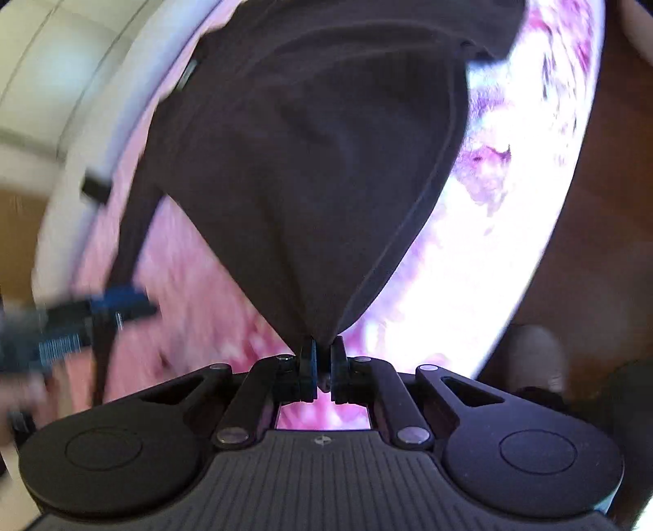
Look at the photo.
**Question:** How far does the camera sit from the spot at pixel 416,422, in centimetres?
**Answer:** 6.1 centimetres

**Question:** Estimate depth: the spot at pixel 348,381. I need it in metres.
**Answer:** 0.094 metres

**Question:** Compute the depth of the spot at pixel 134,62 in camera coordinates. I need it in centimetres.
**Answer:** 61.2 centimetres

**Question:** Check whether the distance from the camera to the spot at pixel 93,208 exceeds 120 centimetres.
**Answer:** no

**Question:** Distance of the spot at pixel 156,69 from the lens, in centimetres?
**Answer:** 63.3 centimetres

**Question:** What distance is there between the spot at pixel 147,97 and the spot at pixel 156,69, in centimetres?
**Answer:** 9.6 centimetres

